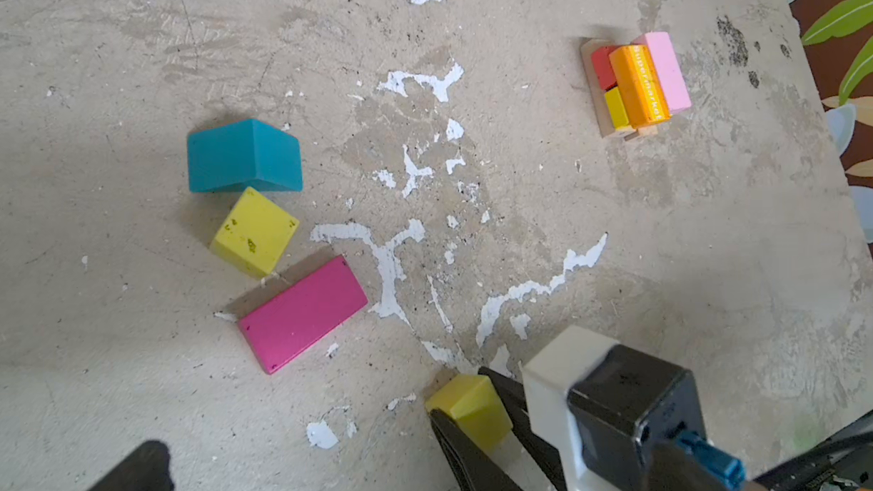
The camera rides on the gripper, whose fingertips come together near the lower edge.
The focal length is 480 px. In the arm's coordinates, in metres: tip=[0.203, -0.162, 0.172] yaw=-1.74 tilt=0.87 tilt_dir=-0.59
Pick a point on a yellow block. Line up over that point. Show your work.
Yellow block: at (250, 242)
Spot straight below the gripper: (255, 410)
Offset right in the image ≈ -0.014 m
Offset up in the image ≈ 0.071 m
Image right, in the arm's axes = (cos(yaw), sin(yaw)) = (cos(-1.74), sin(-1.74)) = (-0.168, -0.986)
Image up, in the arm's axes = (-sin(yaw), cos(yaw)) = (0.986, -0.168)
Move = offset right × image right + offset up × image up = -0.014 × (-0.168, -0.986) + 0.071 × (0.986, -0.168) = (0.072, 0.002) m
Target = tip + move = (0.203, -0.162) + (0.072, 0.002) = (0.275, -0.160) m
Length of the move = √(0.072² + 0.002²) = 0.072 m
Lined up before moving (within 0.02 m)? 0.072 ≥ 0.02, so no
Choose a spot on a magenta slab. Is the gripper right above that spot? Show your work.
Magenta slab: at (326, 298)
Spot straight below the gripper: (255, 410)
Offset right in the image ≈ 0.028 m
Offset up in the image ≈ 0.050 m
Image right, in the arm's axes = (cos(yaw), sin(yaw)) = (cos(-1.74), sin(-1.74)) = (-0.168, -0.986)
Image up, in the arm's axes = (-sin(yaw), cos(yaw)) = (0.986, -0.168)
Move = offset right × image right + offset up × image up = 0.028 × (-0.168, -0.986) + 0.050 × (0.986, -0.168) = (0.045, -0.036) m
Target = tip + move = (0.203, -0.162) + (0.045, -0.036) = (0.248, -0.198) m
Length of the move = √(0.045² + (-0.036)²) = 0.058 m
Lined up (within 0.02 m)? 0.058 ≥ 0.02, so no
